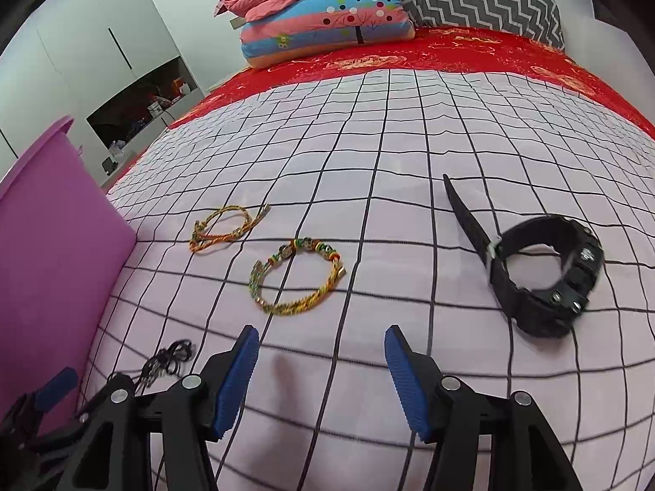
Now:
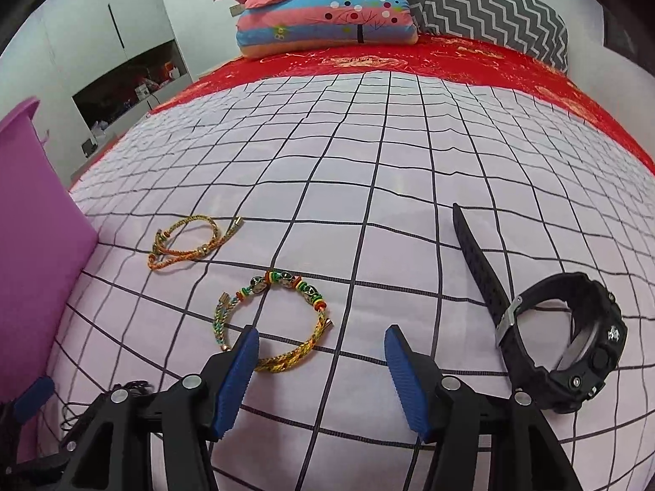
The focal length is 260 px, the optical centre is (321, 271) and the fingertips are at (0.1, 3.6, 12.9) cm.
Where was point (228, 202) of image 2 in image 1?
[256, 194]
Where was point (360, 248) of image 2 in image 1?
[366, 215]
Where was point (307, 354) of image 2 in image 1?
[324, 293]
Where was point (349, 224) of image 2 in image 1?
[357, 200]
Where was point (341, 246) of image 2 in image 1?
[351, 216]
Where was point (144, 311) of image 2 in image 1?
[187, 287]
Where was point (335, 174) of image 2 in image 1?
[344, 163]
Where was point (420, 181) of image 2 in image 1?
[417, 162]
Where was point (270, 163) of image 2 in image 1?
[288, 160]
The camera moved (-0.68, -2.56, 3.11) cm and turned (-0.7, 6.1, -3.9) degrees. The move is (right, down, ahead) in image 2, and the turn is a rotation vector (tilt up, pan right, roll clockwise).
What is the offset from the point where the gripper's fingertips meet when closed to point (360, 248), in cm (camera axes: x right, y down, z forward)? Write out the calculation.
In image 1: (366, 215)
Lens distortion: small
Corrected for the turn = (366, 215) rotated by (0.7, -6.1, 3.9) degrees = (342, 215)
Disparity in y = 215 − 248 = -33 px
Pixels from centre = 215 − 271 = -56 px
Depth = (focal length × move down − pixels from centre × move ahead) ÷ disparity = (260 × (-2.56) − (-56) × 3.11) ÷ (-33) = (-665.6 − (-174.16)) ÷ (-33) = -491.44 ÷ (-33) = 14.9 cm
Right of the camera = (x − centre x) × depth ÷ focal length = (360 − 321) × 14.9 ÷ 260 = 2.2 cm
Down from the camera = (y − centre y) × depth ÷ focal length = (248 − 271) × 14.9 ÷ 260 = -1.3 cm
Offset = (right, down, depth) − fingertips = (2.2, -1.3, 14.9) − (0.1, 3.6, 12.9) = (2.1, -4.9, 2.0) cm
Between the fingers? no
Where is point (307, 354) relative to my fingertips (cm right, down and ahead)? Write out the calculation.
In image 1: (324, 293)
Lens distortion: small
Corrected for the turn = (324, 293) rotated by (0.7, -6.1, 3.9) degrees = (295, 289)
Disparity in y = 289 − 354 = -65 px
Pixels from centre = 289 − 271 = 18 px
Depth = (focal length × move down − pixels from centre × move ahead) ÷ disparity = (260 × (-2.56) − 18 × 3.11) ÷ (-65) = (-665.6 − 55.98) ÷ (-65) = -721.58 ÷ (-65) = 11.1 cm
Right of the camera = (x − centre x) × depth ÷ focal length = (307 − 321) × 11.1 ÷ 260 = -0.6 cm
Down from the camera = (y − centre y) × depth ÷ focal length = (354 − 271) × 11.1 ÷ 260 = 3.5 cm
Offset = (right, down, depth) − fingertips = (-0.6, 3.5, 11.1) − (0.1, 3.6, 12.9) = (-0.7, -0.1, -1.8) cm
Between the fingers? yes
